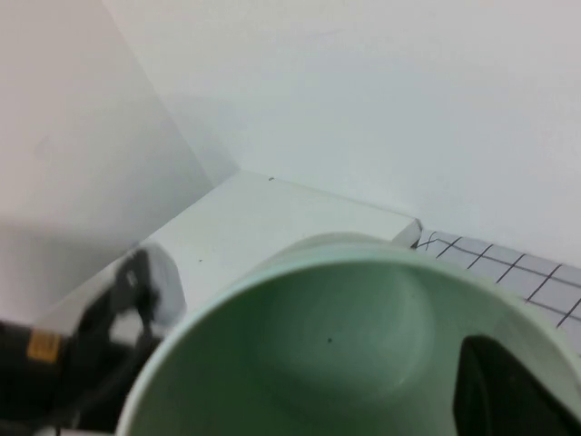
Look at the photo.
Operator: Please tell me whether the cup near (x=336, y=346) or the spot at pixel (x=44, y=28) is farther from the camera.
Robot: The spot at pixel (x=44, y=28) is farther.
Operator: So how far away from us is the spot at pixel (x=379, y=22) in this picture? Give it in centimeters.
Robot: I'd estimate 59.0 cm.
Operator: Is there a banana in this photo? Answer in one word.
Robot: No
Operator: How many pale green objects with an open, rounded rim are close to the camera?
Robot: Just one
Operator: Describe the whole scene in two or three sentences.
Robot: A pale green, cup-like object fills much of the lower part of the view, very close to the camera. Dark, blurry parts that look like a gripper show at the left and lower right. Behind them are plain white surfaces and, on the right, a patch of grey tiles with dark lines between them.
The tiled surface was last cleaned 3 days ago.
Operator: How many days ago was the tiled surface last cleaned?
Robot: The tiled surface was last cleaned 3 days ago.
